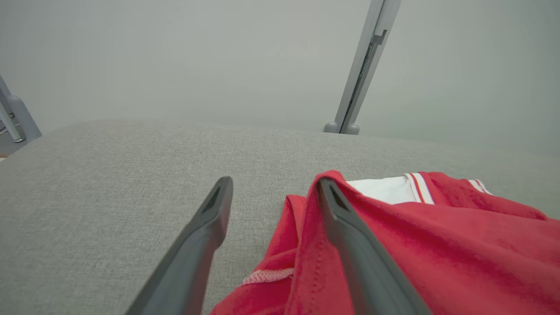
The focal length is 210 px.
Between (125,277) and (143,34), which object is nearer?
(125,277)

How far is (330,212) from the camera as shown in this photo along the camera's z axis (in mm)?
86

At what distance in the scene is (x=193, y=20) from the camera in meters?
0.509

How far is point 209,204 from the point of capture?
0.086 meters

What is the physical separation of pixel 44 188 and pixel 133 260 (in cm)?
14.1

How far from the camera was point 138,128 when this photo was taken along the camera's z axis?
318 millimetres

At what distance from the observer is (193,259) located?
6.5cm

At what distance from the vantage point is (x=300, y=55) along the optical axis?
568 millimetres

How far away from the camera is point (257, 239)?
6.97 inches

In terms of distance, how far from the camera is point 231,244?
17.2 centimetres

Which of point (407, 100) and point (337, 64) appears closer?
point (337, 64)

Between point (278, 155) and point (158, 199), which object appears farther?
point (278, 155)

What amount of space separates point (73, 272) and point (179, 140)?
7.36 inches

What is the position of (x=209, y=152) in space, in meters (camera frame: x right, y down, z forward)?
(-0.088, -0.019, 0.271)

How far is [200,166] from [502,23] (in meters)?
0.812

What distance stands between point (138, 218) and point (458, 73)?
32.34 inches

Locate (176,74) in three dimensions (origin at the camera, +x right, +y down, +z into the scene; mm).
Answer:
(-284, -259, 586)

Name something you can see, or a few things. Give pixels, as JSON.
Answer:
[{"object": "garment", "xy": [437, 245]}]
